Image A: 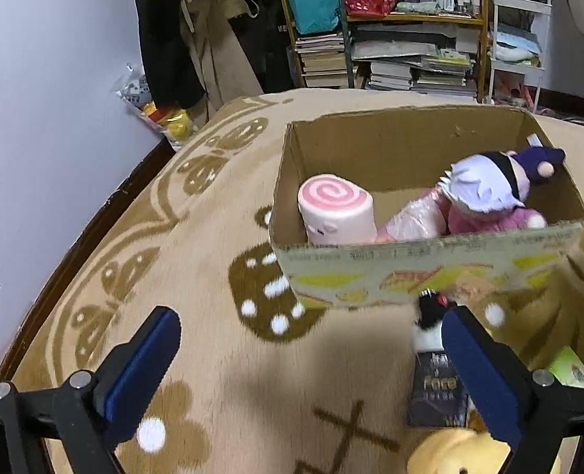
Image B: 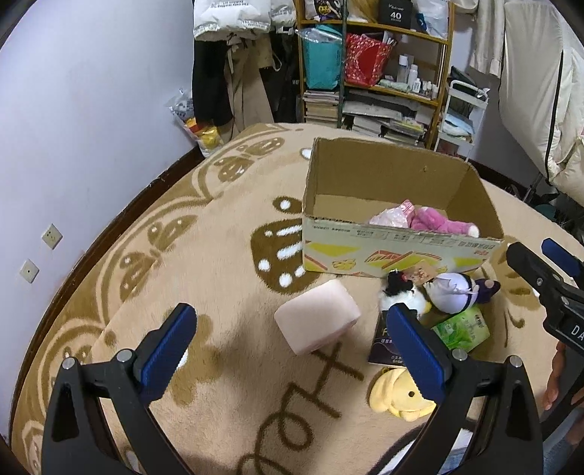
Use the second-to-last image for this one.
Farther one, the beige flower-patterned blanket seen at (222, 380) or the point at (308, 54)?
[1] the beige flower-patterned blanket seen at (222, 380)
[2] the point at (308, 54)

2

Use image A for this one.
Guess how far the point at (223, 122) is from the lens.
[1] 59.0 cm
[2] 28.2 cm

1

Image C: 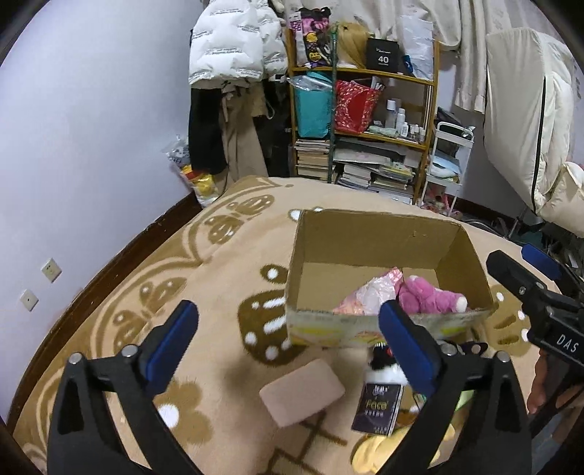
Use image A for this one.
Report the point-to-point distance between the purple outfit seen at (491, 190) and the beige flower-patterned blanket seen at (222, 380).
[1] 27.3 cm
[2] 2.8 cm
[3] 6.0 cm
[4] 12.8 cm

1

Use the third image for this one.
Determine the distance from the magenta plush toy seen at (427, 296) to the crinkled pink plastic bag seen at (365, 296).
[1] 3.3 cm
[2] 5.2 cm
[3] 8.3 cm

3

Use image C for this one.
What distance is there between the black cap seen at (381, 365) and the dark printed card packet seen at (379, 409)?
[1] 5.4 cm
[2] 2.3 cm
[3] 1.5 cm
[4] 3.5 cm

1

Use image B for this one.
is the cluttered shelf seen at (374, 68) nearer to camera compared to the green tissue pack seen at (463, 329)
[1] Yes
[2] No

2

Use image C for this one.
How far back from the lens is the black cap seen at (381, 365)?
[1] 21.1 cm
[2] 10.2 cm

1

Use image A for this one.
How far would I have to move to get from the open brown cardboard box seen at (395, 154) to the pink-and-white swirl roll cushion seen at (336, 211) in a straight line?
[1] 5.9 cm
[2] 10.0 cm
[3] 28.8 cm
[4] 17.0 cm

2

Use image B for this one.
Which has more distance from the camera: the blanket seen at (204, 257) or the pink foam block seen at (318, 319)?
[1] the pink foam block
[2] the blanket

2

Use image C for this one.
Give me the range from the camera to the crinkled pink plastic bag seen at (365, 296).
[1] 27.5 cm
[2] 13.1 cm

1

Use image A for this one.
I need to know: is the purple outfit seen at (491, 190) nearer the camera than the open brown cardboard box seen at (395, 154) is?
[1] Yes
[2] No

1

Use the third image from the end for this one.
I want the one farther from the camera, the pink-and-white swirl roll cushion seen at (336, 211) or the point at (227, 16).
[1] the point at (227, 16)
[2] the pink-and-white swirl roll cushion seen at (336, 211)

1

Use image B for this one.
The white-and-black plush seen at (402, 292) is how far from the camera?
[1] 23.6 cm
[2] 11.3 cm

1

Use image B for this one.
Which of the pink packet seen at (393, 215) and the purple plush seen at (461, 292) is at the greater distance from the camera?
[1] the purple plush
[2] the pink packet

2

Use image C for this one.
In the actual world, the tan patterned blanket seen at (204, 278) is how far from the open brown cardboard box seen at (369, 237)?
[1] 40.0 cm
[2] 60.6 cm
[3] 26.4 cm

3

